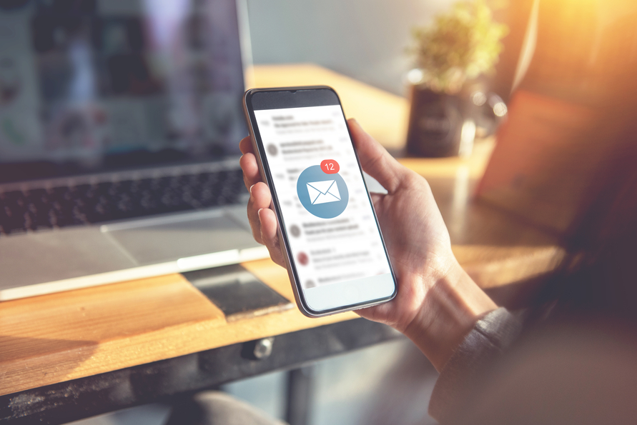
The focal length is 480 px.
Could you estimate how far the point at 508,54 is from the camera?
1454 mm

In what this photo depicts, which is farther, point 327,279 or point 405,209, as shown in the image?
point 405,209

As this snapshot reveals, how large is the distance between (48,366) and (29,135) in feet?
1.13

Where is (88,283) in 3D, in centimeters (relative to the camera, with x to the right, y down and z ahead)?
(-17, 5, 36)

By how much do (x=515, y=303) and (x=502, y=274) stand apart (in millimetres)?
90

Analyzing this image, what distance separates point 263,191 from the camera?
33cm

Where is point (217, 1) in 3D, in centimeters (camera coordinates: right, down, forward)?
(-12, -25, 59)

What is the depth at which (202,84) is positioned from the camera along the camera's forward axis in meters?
0.61

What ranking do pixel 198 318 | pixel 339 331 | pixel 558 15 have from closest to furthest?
pixel 198 318, pixel 339 331, pixel 558 15

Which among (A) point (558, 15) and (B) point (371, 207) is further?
(A) point (558, 15)

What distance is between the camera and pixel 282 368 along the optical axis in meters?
0.39

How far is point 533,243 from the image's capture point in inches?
18.7

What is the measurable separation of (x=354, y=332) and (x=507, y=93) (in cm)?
122

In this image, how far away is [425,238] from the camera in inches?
16.0

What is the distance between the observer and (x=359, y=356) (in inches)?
39.3

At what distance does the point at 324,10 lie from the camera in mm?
1437

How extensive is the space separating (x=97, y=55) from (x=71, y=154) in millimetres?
118

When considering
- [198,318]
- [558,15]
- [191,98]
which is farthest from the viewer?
[191,98]

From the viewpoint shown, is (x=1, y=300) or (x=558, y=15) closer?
(x=1, y=300)

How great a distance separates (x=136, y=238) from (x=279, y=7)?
1.11 meters

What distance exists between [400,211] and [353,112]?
0.53m

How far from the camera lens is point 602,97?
266mm

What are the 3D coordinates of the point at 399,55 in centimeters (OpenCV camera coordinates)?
(27, -53, 164)
